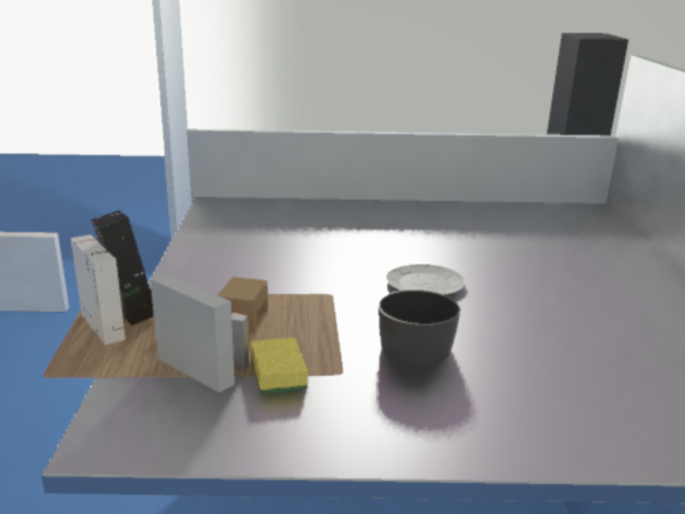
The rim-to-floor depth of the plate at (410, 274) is 1 cm.
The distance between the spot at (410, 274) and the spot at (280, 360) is 45 cm.
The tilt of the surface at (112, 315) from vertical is 0°.
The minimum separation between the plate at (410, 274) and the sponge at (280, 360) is 28 cm.
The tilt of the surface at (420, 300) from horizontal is 87°.
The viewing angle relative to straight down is 69°.
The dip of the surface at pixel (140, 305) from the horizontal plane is 90°.
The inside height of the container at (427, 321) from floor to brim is 7 cm.
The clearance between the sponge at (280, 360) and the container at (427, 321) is 13 cm.
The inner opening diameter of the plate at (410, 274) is 14 cm.
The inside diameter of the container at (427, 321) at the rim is 12 cm.
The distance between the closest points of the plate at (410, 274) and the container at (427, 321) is 12 cm.
